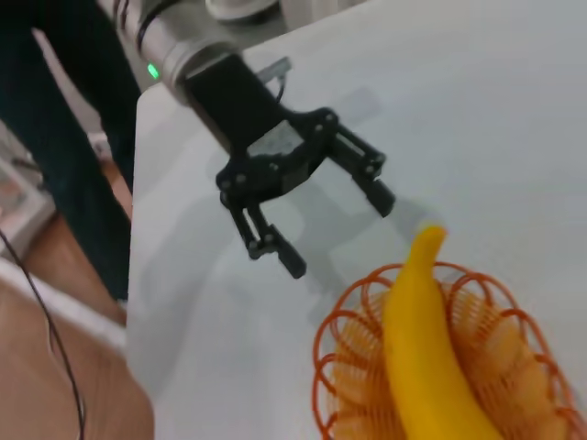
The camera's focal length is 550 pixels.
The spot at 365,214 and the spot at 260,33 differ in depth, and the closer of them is the spot at 365,214.
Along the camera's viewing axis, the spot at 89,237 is 116.9 centimeters out.
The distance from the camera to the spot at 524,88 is 48.1 centimeters.
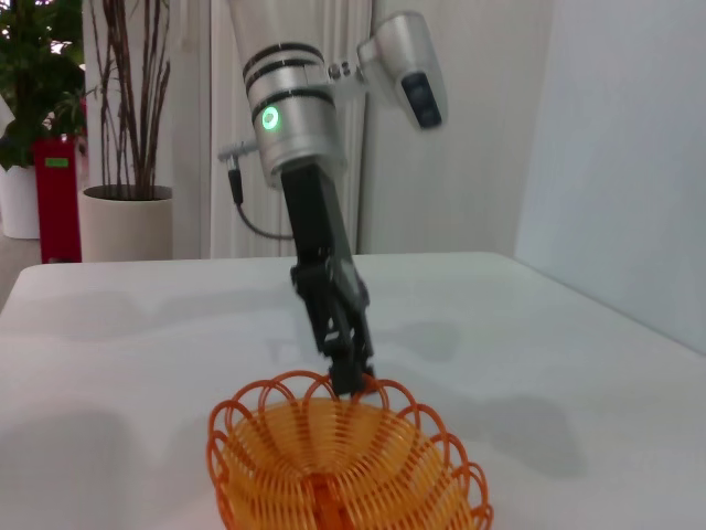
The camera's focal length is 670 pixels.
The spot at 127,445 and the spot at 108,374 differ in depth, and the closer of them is the spot at 127,445.
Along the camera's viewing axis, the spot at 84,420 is 43.1 centimeters out.
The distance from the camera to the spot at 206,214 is 180.3 centimeters.
